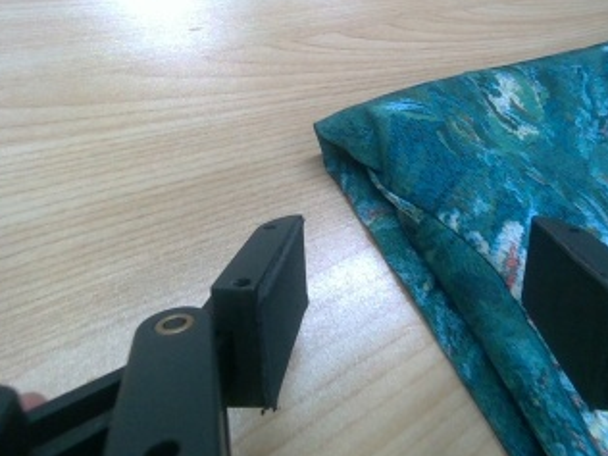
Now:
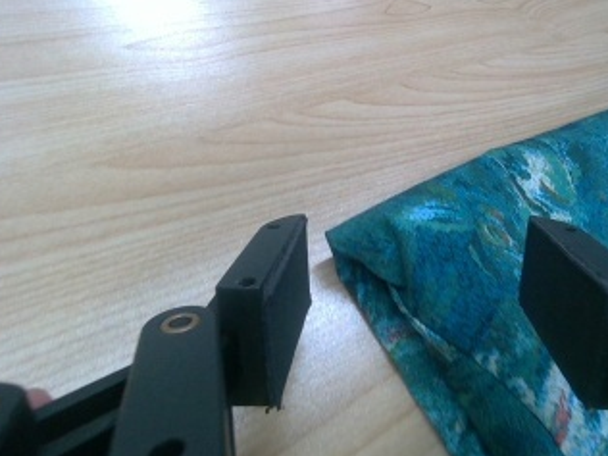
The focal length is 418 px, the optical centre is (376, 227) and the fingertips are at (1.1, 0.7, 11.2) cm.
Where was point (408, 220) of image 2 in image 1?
[385, 109]
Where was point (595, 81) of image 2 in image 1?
[573, 31]
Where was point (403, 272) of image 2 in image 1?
[380, 156]
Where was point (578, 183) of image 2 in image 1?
[546, 104]
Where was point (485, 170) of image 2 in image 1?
[458, 83]
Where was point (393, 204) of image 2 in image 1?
[372, 100]
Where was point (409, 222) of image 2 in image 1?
[385, 111]
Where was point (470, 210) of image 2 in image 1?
[441, 109]
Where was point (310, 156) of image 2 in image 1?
[303, 76]
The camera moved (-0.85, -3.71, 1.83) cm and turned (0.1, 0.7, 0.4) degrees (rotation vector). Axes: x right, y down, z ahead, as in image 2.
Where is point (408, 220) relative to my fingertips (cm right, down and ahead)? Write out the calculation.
In image 1: (385, 109)
Lens distortion: small
Without the rotation = (385, 109) rotated by (-0.1, -0.7, -0.4) degrees = (379, 110)
Parallax in y = 110 - 220 = -110 px
Pixels from centre = 110 - 227 = -117 px
Depth = (focal length · move down - pixels from centre · move ahead) / parallax = (418 · (-3.71) - (-117) · 1.83) / (-110) = (-1550.78 - (-214.11)) / (-110) = -1336.67 / (-110) = 12.2 cm
Right of the camera = (x - centre x) · depth / focal length = (408 - 376) · 12.2 / 418 = 0.9 cm
Down from the camera = (y - centre y) · depth / focal length = (220 - 227) · 12.2 / 418 = -0.2 cm
Offset = (right, down, depth) - fingertips = (0.9, -0.2, 12.2) - (1.1, 0.7, 11.2) = (-0.2, -0.9, 1.0) cm
Would the fingertips close on that exact spot? maybe
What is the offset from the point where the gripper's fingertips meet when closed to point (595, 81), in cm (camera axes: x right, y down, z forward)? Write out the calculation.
In image 1: (573, 31)
Lens distortion: small
Without the rotation = (573, 31) rotated by (-0.1, -0.7, -0.4) degrees = (565, 32)
Parallax in y = 32 - 81 = -49 px
Pixels from centre = 32 - 227 = -195 px
Depth = (focal length · move down - pixels from centre · move ahead) / parallax = (418 · (-3.71) - (-195) · 1.83) / (-49) = (-1550.78 - (-356.85)) / (-49) = -1193.93 / (-49) = 24.4 cm
Right of the camera ≈ 13.0 cm
Down from the camera ≈ -8.6 cm
Offset = (right, down, depth) - fingertips = (13.0, -8.6, 24.4) - (1.1, 0.7, 11.2) = (11.9, -9.3, 13.2) cm
Would the fingertips close on that exact spot? no
